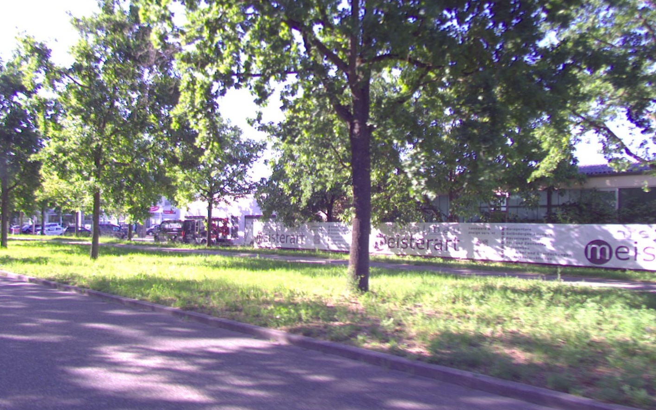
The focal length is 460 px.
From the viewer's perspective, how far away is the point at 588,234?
1794 centimetres

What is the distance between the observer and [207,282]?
35.9 feet

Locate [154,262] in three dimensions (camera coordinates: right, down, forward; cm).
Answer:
(-658, 210, 1720)

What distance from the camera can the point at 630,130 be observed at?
50.3ft

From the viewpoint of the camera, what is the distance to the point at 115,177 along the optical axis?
51.1 feet

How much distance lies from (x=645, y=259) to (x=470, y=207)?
20.8ft

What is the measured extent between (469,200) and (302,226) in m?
9.79

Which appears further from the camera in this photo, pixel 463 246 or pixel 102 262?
pixel 463 246

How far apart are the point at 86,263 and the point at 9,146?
1180 cm

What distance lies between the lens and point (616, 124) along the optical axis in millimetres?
15124

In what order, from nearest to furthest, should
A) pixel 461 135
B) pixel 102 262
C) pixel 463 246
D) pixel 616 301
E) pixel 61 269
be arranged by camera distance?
pixel 461 135
pixel 616 301
pixel 61 269
pixel 102 262
pixel 463 246

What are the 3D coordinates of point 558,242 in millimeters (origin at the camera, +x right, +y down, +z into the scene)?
(9068, 1451, 18597)

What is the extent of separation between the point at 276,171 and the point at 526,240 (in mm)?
15713

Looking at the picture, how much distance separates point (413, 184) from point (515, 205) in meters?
18.4

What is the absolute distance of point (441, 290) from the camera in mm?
9334

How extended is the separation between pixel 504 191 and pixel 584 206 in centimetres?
429

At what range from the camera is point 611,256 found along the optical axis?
17422 millimetres

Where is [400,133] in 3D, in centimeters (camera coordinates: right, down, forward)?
(132, -127, 850)

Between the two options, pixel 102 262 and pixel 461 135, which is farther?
pixel 102 262

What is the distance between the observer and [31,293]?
10.1 metres

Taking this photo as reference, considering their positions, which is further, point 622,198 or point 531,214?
point 531,214

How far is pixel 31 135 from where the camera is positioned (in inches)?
902

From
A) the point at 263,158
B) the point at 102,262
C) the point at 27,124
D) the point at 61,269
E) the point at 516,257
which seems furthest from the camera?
the point at 263,158
